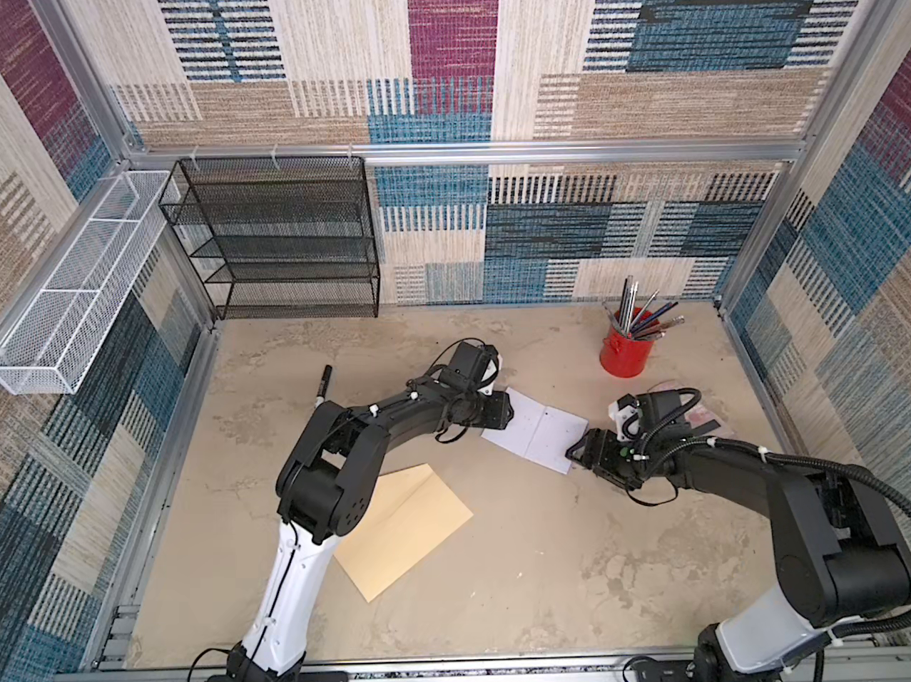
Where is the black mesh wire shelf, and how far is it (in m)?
(263, 231), 1.109 m
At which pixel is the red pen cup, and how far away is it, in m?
(623, 354), 1.066 m
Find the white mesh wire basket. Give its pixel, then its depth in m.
(53, 344), 0.716 m
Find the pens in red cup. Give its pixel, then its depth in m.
(639, 320), 1.069 m
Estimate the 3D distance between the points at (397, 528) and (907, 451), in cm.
77.7
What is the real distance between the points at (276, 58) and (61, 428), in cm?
64.5
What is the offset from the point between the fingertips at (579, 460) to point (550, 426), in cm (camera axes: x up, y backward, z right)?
5.0, -7.3, -3.8
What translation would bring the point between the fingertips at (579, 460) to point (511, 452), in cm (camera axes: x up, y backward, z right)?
0.8, -3.7, -11.6
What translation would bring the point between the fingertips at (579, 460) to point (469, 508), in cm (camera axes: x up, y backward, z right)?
-7.5, 3.9, -19.6
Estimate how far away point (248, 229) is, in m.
1.10
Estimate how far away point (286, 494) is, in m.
0.60
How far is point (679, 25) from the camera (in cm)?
81.4
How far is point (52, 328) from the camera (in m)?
0.73
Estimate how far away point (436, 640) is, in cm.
80.2
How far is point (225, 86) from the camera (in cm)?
86.9
